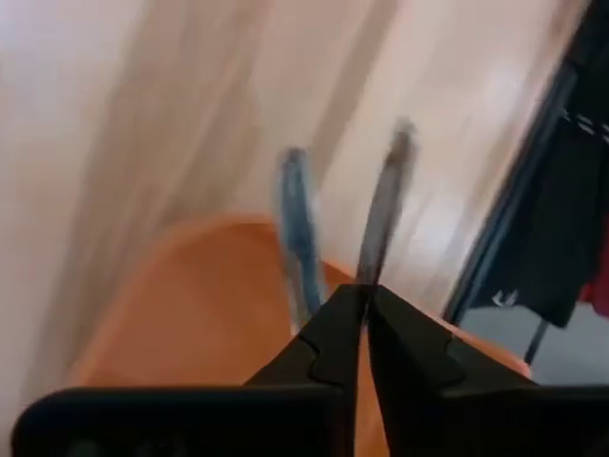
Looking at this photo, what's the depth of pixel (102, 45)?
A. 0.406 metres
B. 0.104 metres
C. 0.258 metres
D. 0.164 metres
D.

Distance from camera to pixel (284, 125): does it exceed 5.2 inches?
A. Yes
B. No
A.

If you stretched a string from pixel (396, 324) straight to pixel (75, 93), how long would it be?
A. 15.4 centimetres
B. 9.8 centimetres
A.

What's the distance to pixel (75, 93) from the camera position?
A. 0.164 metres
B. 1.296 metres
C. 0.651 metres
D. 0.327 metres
A.

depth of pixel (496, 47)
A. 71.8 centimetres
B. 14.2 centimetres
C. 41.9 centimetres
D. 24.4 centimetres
D.

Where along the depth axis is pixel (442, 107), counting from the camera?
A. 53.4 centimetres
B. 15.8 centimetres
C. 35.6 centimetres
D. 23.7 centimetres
D.

